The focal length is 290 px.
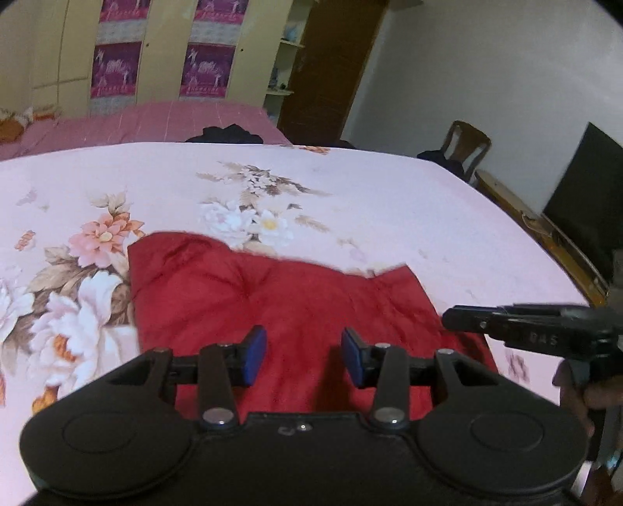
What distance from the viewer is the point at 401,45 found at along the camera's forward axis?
2.207 meters

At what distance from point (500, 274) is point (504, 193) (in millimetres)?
1448

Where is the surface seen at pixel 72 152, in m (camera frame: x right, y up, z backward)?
(-0.434, 0.205, -0.373)

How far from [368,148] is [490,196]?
1.748 metres

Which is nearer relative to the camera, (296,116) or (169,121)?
(169,121)

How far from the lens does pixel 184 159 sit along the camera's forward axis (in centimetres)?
45.1

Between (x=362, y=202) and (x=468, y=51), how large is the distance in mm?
2308

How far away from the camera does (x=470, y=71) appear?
5.441 ft

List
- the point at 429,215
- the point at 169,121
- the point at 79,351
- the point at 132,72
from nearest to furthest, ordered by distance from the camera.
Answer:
the point at 79,351
the point at 429,215
the point at 169,121
the point at 132,72

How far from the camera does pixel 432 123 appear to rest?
215.4cm

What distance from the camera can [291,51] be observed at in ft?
7.348

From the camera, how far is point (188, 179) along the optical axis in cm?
40.6

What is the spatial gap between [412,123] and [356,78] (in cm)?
92.5

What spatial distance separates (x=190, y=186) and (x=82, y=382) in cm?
31.1

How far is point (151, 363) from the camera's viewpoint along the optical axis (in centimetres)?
8.3

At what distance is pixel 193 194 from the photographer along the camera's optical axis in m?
0.380

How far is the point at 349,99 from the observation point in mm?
2867

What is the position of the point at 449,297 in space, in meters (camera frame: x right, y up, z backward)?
(0.191, -0.046, -0.355)

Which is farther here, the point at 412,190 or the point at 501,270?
the point at 412,190

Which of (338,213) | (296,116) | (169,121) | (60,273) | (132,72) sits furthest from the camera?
(296,116)

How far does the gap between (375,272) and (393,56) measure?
3.041 m

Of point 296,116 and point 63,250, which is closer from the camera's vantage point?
point 63,250

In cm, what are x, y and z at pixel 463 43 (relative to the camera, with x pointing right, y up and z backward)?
(129.8, 183.1, -161.0)
